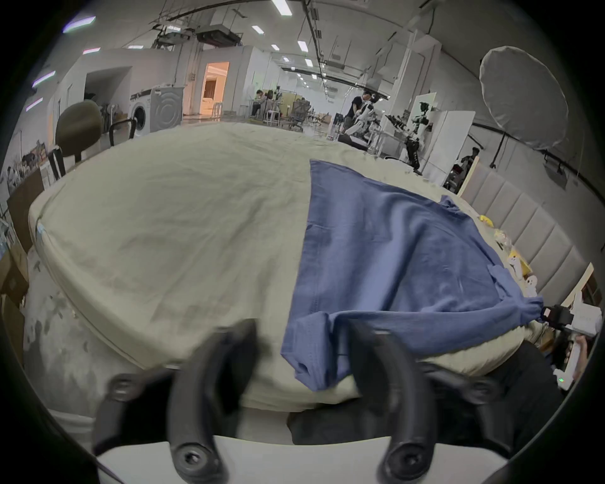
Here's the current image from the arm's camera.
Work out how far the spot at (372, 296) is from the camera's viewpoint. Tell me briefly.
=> 15.0 centimetres or so.
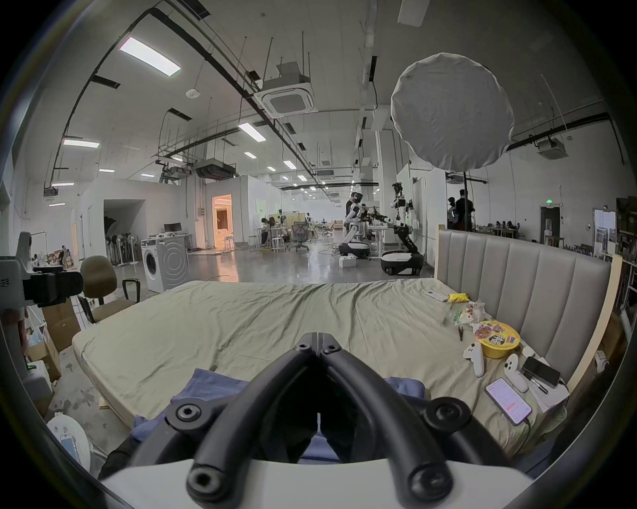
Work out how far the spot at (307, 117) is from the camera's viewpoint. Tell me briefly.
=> 594.0 centimetres or so.
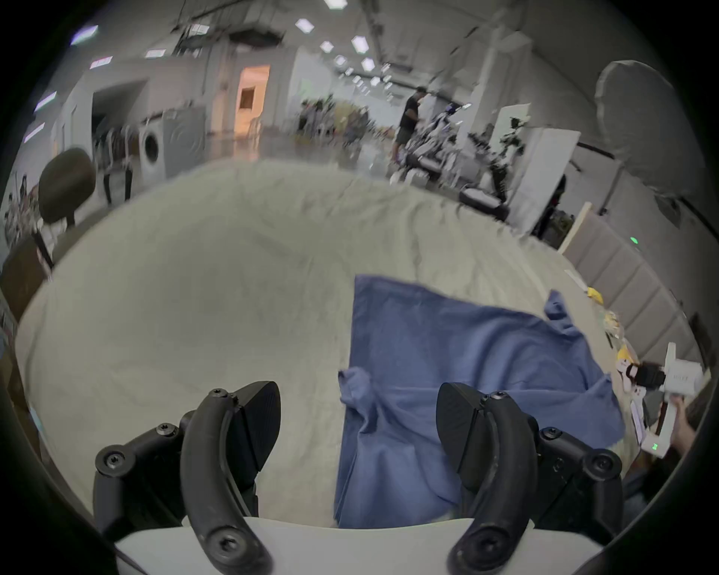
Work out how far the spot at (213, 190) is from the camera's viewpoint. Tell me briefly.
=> 46.1 centimetres or so.
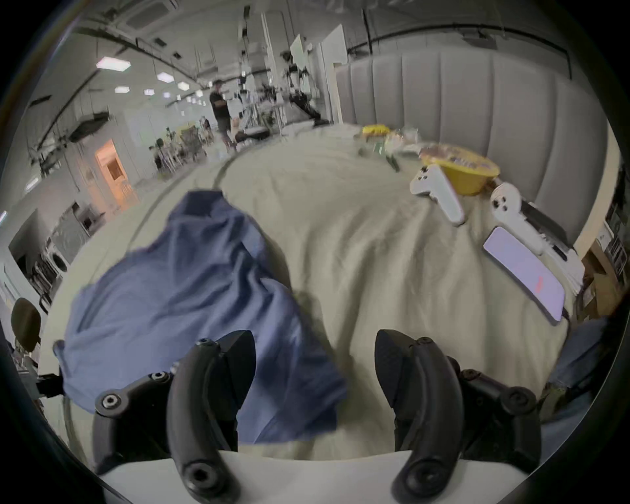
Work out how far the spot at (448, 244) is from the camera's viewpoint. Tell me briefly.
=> 19.1 centimetres or so.
